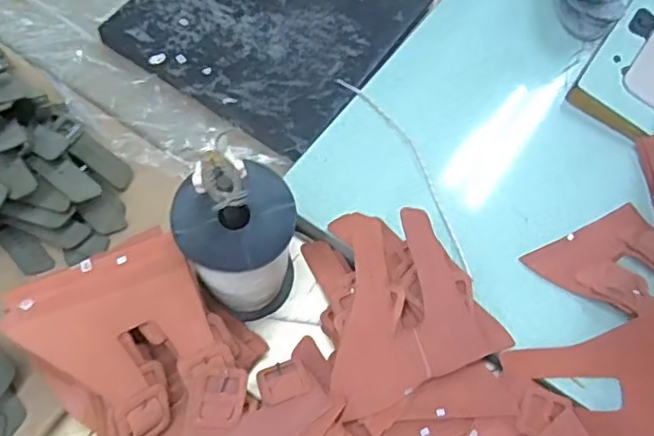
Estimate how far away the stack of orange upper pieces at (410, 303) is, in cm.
60.8
